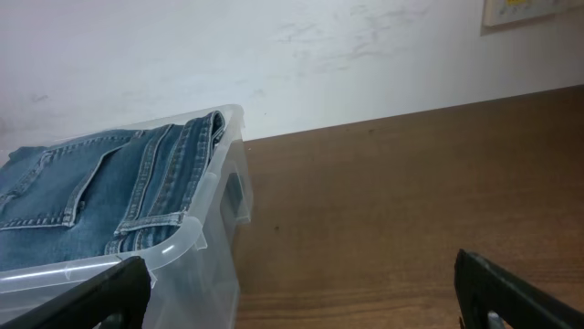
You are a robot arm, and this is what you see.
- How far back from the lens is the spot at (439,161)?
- 42 centimeters or so.
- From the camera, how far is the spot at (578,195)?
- Its depth is about 32 centimeters.
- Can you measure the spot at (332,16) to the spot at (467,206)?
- Best guess: 41 centimeters.
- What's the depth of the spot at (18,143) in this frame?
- 66 centimeters, roughly.
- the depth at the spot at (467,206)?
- 34 centimeters.
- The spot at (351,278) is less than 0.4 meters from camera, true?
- yes
